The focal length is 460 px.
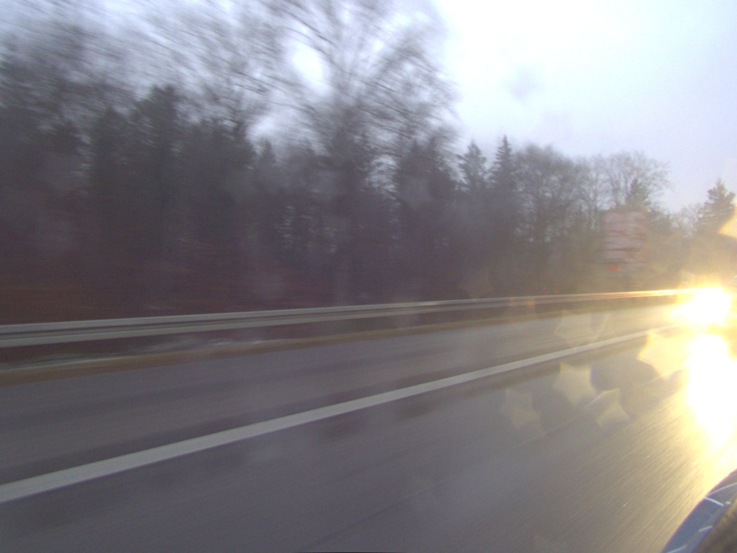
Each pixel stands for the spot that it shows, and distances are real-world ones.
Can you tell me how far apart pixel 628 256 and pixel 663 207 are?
62208 mm

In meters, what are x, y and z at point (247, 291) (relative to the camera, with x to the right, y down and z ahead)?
(-3.95, 0.46, 14.75)

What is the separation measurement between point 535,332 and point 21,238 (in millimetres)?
27380

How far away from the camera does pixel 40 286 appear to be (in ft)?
34.5

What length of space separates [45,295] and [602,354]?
39.7 ft

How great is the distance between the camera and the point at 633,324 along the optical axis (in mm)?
14640

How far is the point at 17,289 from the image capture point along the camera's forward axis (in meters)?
10.0

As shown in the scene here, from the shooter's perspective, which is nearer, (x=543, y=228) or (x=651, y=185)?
(x=543, y=228)

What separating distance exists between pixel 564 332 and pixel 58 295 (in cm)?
1280

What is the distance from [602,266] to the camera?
96.6 ft

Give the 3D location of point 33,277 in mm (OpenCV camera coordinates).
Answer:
(-7808, 21, 10354)

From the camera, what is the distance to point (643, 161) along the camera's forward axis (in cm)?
7027

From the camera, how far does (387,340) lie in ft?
34.8

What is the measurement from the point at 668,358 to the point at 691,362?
339 millimetres

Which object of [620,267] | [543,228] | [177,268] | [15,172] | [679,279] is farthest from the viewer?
[679,279]

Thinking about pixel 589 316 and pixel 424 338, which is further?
pixel 589 316

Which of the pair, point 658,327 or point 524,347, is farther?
point 658,327

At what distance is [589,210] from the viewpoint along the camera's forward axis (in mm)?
43716

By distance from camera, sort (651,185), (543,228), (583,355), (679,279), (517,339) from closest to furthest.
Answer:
(583,355) < (517,339) < (543,228) < (679,279) < (651,185)

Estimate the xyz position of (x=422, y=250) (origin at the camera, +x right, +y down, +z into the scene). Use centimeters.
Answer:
(262, -122, 2232)

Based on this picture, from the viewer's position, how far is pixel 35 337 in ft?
21.6

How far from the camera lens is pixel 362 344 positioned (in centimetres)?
989

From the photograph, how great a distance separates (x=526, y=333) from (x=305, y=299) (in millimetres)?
6724
